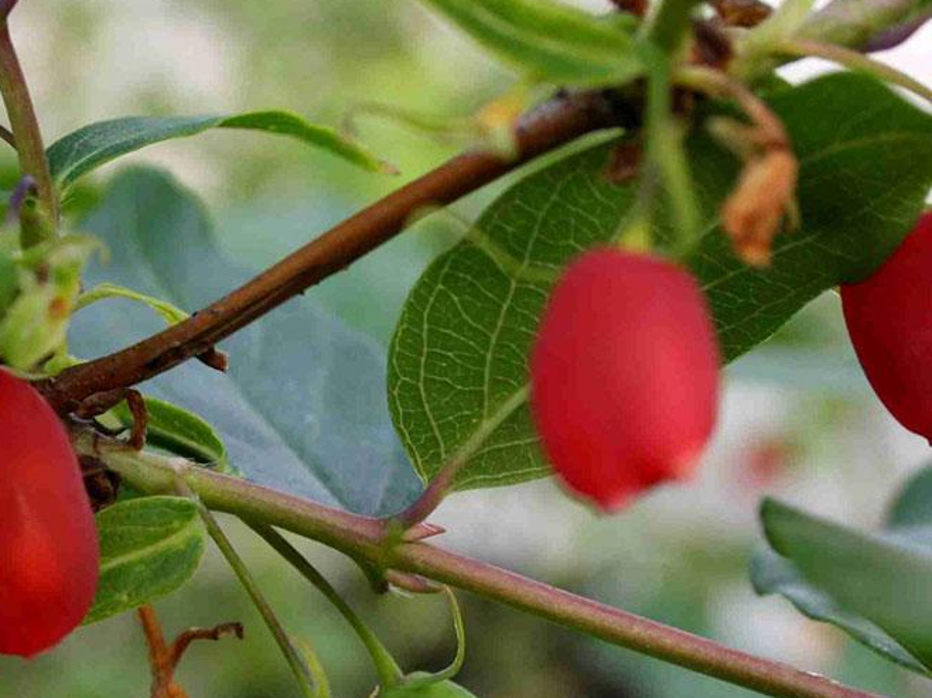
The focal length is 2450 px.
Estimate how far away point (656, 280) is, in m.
0.112
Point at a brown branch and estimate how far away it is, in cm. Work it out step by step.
Location: (331, 253)
Edges: (55, 406), (607, 101)
Span in the image = √((607 - 55)² + (406 - 101)²) = 631 px
Actual span ≈ 3.3 cm
Distance = focal length · actual span / span in the image = 2450 · 3.3 / 631 = 12.8 cm
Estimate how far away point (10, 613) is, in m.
0.131
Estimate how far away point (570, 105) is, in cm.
12.2
